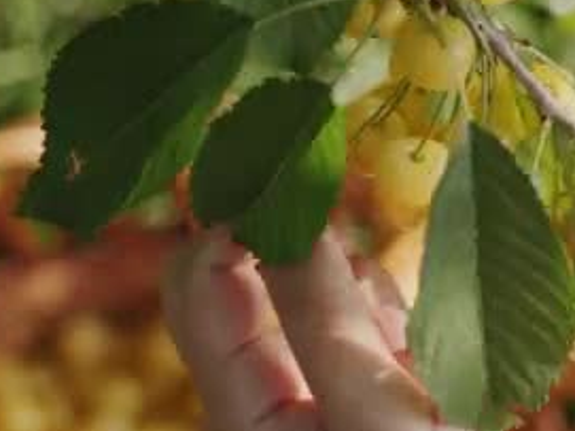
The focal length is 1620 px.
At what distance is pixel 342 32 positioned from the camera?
0.49 meters

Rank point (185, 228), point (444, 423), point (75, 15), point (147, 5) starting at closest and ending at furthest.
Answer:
point (147, 5) → point (444, 423) → point (185, 228) → point (75, 15)

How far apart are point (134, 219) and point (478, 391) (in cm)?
74

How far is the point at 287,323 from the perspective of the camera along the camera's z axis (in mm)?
556

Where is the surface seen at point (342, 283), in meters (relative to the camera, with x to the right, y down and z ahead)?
(0.02, 0.02, 0.56)

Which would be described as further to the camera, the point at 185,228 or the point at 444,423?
the point at 185,228

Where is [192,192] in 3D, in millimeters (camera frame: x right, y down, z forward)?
(-28, -7, 480)

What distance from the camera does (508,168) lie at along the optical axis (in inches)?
17.6

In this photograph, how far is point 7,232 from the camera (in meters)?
1.09

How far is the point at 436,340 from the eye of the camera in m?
0.46

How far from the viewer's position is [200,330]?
1.96 ft

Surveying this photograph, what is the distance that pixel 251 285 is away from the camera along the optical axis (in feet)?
2.00

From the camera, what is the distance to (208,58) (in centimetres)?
45

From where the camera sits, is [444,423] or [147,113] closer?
[147,113]

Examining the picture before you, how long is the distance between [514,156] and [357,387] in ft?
0.36

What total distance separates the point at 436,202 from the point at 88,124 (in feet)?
0.32

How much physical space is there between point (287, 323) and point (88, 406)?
687mm

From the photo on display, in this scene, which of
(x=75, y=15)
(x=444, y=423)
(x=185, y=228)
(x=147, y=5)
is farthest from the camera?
(x=75, y=15)

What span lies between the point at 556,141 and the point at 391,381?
0.10 m

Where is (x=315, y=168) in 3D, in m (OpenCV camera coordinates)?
(0.01, -0.01, 0.48)

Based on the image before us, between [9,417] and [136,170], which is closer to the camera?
[136,170]

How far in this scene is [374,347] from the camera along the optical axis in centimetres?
55

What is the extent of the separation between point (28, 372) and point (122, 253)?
0.38 ft
